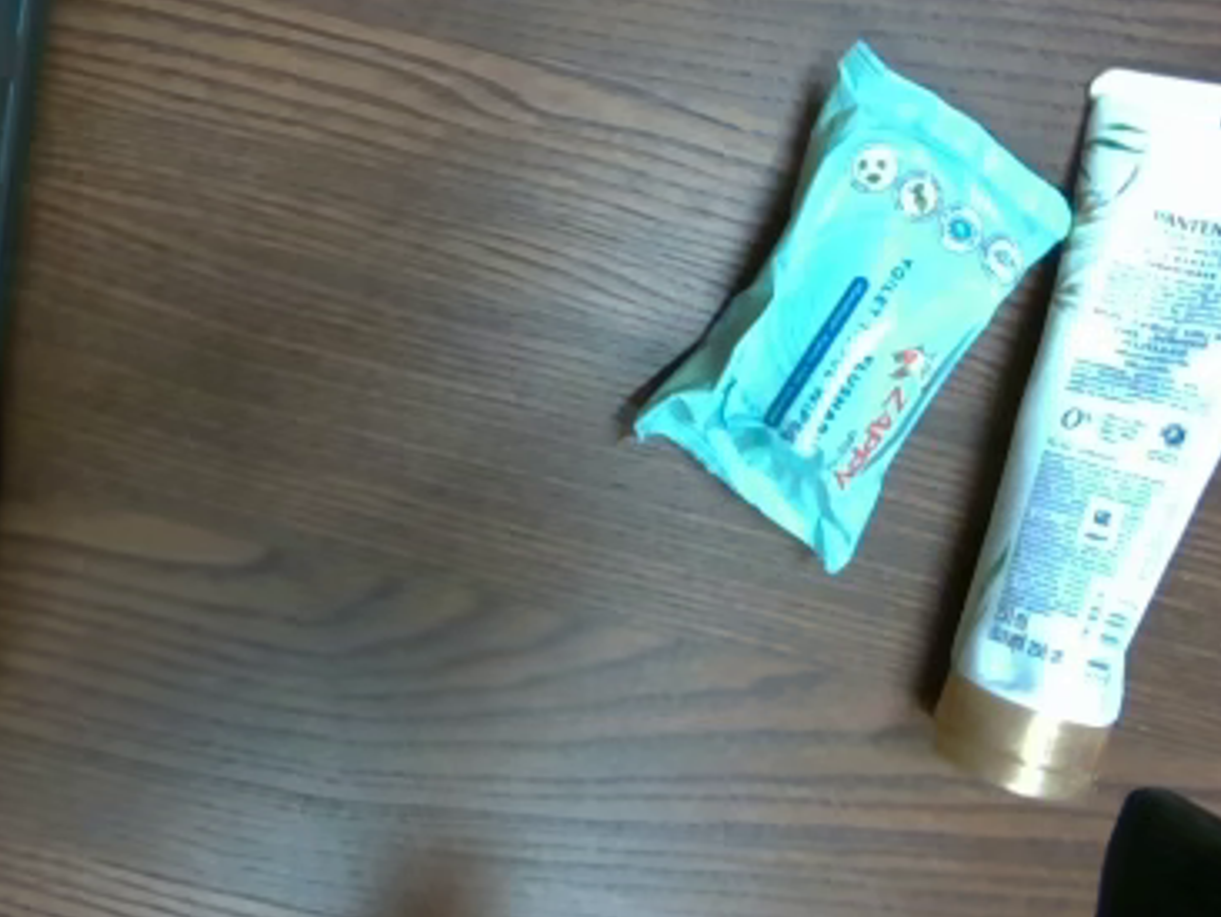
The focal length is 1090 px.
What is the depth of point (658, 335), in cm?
33.8
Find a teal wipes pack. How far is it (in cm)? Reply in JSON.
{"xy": [929, 218], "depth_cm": 30.3}
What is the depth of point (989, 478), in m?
0.34
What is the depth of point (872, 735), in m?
0.36
